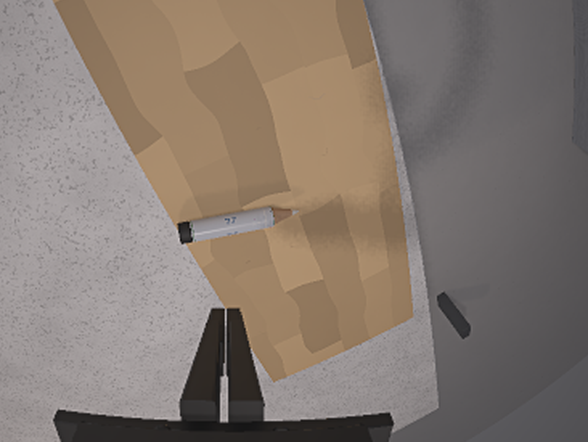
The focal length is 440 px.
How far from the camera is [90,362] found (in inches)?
16.43

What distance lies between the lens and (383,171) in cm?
39.0

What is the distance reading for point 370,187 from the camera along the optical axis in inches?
15.61

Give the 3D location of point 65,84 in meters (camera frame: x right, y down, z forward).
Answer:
(-0.153, -0.091, 0.254)

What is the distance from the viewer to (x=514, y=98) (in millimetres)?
1394

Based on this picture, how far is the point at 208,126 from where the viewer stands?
30.9cm

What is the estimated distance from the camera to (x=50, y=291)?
0.348m

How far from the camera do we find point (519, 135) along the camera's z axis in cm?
151.1

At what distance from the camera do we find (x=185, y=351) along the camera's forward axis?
1.476ft

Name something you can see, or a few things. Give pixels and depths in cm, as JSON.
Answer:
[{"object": "marker", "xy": [232, 224], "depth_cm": 34.8}]
